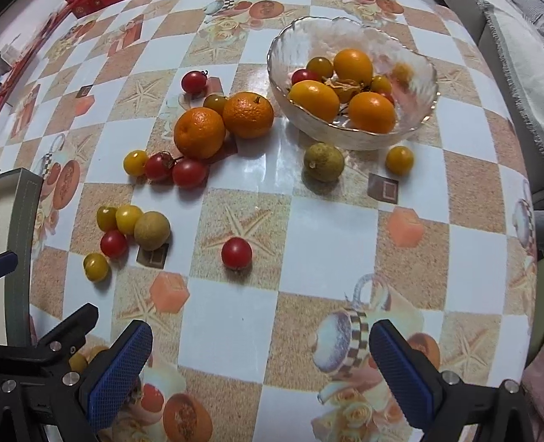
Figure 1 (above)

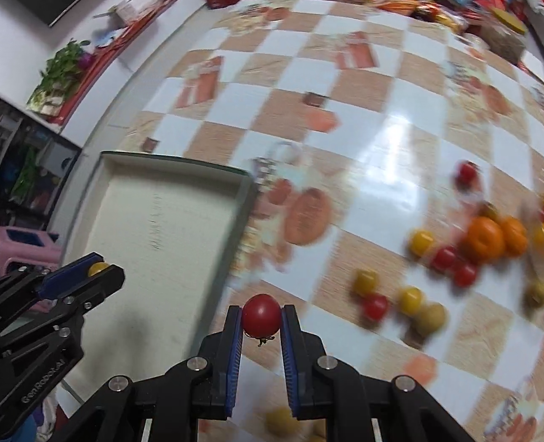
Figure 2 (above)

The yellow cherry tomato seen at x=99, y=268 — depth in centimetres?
14.0 centimeters

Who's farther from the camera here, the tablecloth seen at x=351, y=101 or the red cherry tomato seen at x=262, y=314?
the tablecloth

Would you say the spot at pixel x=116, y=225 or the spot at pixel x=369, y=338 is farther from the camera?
the spot at pixel x=116, y=225

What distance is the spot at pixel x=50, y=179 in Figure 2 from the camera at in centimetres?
105.6 centimeters

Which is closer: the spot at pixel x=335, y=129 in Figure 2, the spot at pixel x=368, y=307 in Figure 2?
the spot at pixel x=368, y=307 in Figure 2

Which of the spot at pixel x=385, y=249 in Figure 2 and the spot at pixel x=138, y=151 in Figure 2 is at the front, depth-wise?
the spot at pixel x=385, y=249 in Figure 2

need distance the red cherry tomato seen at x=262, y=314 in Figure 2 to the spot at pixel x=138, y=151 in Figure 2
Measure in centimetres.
28.6 centimeters

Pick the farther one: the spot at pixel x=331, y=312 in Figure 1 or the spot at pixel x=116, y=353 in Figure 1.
the spot at pixel x=331, y=312 in Figure 1

